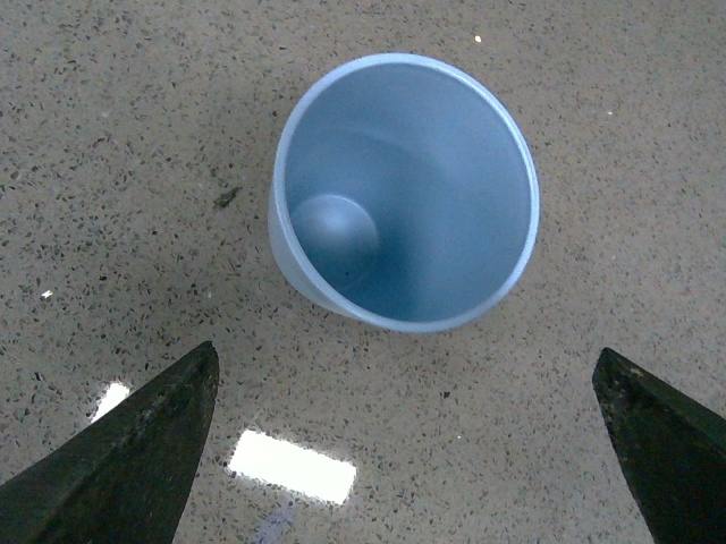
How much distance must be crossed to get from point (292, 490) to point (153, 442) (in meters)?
0.149

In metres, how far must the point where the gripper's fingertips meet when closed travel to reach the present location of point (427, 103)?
0.087

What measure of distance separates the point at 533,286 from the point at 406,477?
12.6 centimetres

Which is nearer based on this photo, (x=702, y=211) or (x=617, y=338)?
(x=617, y=338)

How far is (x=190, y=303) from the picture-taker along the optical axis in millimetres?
200

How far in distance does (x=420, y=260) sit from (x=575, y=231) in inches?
5.35

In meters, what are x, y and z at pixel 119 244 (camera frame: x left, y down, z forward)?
(0.104, -0.015, 0.193)

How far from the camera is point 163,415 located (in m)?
0.077

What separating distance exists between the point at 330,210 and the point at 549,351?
14.8cm

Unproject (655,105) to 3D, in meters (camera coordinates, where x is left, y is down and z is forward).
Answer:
(-0.201, -0.119, 0.307)

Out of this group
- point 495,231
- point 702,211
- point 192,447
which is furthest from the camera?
point 702,211

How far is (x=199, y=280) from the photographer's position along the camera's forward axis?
20.2 centimetres

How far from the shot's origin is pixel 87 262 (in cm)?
18.9

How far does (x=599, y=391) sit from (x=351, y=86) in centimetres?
10.1

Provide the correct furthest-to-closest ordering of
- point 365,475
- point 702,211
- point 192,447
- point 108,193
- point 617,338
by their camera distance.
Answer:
point 702,211 > point 617,338 > point 365,475 > point 108,193 > point 192,447

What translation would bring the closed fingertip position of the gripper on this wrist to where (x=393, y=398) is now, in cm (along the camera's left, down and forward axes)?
(-0.6, 3.8, 12.4)

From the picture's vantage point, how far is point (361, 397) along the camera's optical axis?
220 millimetres

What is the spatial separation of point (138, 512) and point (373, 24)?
0.816ft

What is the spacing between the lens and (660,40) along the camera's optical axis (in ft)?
1.040

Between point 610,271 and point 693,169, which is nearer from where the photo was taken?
point 610,271

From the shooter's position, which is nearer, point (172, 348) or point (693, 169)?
point (172, 348)

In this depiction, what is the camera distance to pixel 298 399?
0.692ft

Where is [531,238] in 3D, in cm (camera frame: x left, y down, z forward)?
(-5.0, -1.2, 13.2)

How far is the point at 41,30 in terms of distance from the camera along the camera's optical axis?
192 millimetres

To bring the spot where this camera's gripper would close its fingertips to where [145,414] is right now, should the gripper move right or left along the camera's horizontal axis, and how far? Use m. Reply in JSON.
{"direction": "left", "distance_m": 0.045}

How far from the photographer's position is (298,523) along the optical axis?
0.673 feet

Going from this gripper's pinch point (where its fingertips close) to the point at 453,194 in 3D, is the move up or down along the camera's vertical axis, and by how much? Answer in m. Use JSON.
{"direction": "up", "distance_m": 0.053}
